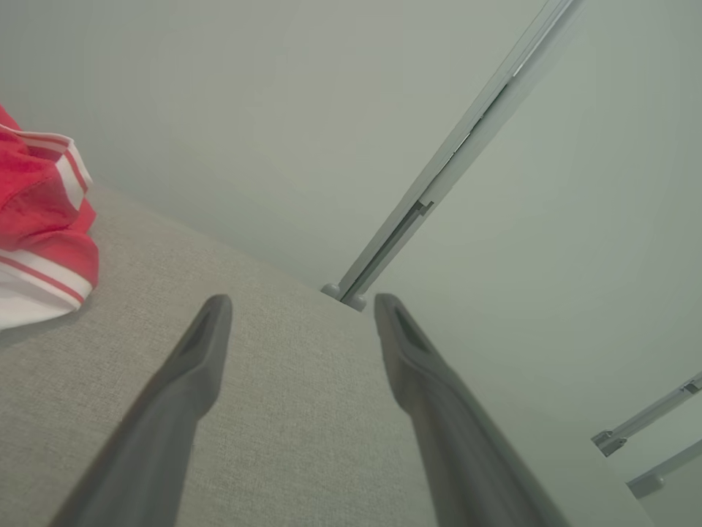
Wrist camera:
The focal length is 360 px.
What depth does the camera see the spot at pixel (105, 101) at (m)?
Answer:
The spot at pixel (105, 101) appears at a camera distance of 0.568 metres.
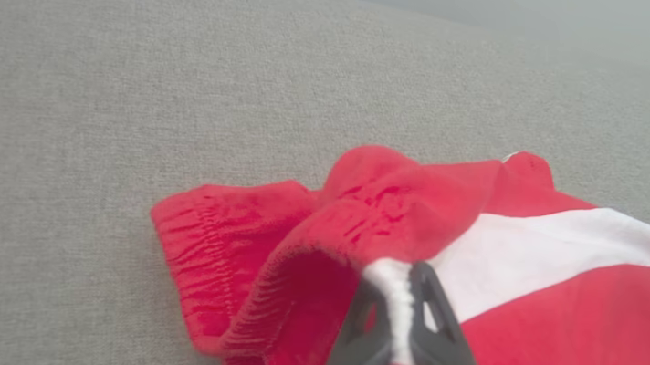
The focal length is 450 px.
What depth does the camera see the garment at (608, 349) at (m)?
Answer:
The garment at (608, 349) appears at a camera distance of 0.171 metres.
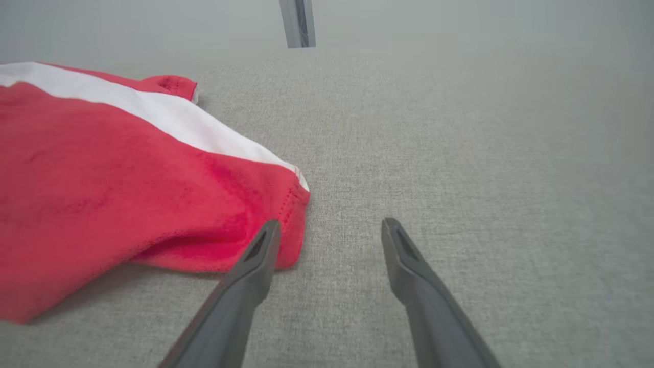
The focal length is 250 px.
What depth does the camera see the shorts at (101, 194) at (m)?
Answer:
The shorts at (101, 194) appears at a camera distance of 0.120 metres.
